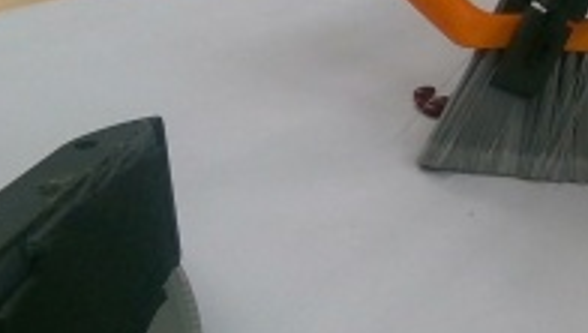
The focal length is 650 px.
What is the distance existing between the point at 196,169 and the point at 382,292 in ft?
0.338

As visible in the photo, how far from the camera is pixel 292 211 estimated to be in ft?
0.912

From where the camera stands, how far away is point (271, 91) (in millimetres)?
351

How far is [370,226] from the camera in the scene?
0.271 m

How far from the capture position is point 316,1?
0.444m

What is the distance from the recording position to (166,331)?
207mm

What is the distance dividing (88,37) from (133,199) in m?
0.329

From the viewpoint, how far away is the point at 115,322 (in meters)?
0.081

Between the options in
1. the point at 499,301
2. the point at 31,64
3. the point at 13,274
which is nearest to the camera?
the point at 13,274

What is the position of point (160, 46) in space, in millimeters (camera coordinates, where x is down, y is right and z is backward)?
(-68, -73, -385)

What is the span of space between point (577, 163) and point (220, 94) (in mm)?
183

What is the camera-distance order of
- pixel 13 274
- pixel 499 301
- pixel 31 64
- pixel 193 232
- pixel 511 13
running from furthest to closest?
pixel 31 64 > pixel 511 13 > pixel 193 232 > pixel 499 301 > pixel 13 274

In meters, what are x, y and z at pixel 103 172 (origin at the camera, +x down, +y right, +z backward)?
(0.001, -0.021, -0.079)

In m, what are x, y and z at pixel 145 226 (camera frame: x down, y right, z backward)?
(0.007, -0.018, -0.086)

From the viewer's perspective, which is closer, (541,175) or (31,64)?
(541,175)

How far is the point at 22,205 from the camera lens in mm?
73

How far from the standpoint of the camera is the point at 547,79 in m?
0.287

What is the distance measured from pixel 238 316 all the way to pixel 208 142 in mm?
103

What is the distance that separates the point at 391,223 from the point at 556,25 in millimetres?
112

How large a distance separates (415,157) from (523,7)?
0.089 meters

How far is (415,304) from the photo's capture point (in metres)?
0.239

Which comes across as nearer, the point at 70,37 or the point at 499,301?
the point at 499,301
